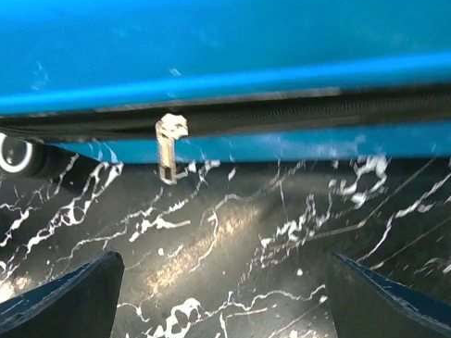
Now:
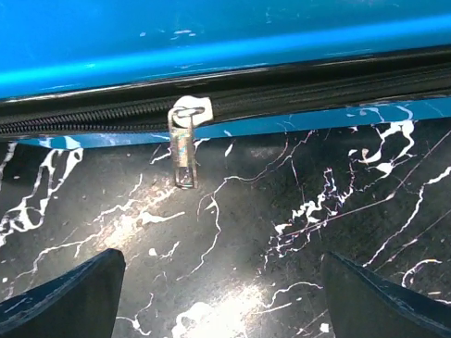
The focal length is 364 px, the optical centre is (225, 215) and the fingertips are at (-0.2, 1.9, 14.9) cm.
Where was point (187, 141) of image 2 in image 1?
[169, 147]
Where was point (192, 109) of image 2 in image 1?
[173, 124]
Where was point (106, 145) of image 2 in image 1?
[139, 162]
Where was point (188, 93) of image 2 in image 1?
[172, 113]
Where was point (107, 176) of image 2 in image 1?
[137, 188]
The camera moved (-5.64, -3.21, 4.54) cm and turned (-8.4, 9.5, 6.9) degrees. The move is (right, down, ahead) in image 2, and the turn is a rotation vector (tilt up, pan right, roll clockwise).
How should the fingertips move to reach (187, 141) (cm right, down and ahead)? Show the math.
Match in image 1: (169, 147)
Lens distortion: small
Corrected for the turn = (169, 147) rotated by (8.4, -9.5, -6.9) degrees = (90, 97)
Shift in x = 90 - 187 = -97 px
Pixels from centre = 90 - 225 = -135 px
Depth = (focal length · move right - pixels from centre · move ahead) / shift = (364 · (-5.64) - (-135) · 4.54) / (-97) = (-2052.96 - (-612.9)) / (-97) = -1440.06 / (-97) = 14.8 cm
Right of the camera = (x - centre x) · depth / focal length = (187 - 225) · 14.8 / 364 = -1.5 cm
Down from the camera = (y - centre y) · depth / focal length = (141 - 215) · 14.8 / 364 = -3.0 cm
Offset = (right, down, depth) - fingertips = (-1.5, -3.0, 14.8) - (-0.2, 1.9, 14.9) = (-1.3, -4.9, -0.1) cm
Between the fingers? no
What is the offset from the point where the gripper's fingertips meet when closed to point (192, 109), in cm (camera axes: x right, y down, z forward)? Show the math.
Match in image 1: (173, 124)
Lens distortion: small
Corrected for the turn = (173, 124) rotated by (8.4, -9.5, -6.9) degrees = (90, 71)
Shift in x = 90 - 192 = -102 px
Pixels from centre = 90 - 225 = -135 px
Depth = (focal length · move right - pixels from centre · move ahead) / shift = (364 · (-5.64) - (-135) · 4.54) / (-102) = (-2052.96 - (-612.9)) / (-102) = -1440.06 / (-102) = 14.1 cm
Right of the camera = (x - centre x) · depth / focal length = (192 - 225) · 14.1 / 364 = -1.3 cm
Down from the camera = (y - centre y) · depth / focal length = (109 - 215) · 14.1 / 364 = -4.1 cm
Offset = (right, down, depth) - fingertips = (-1.3, -4.1, 14.1) - (-0.2, 1.9, 14.9) = (-1.1, -6.0, -0.8) cm
Between the fingers? no
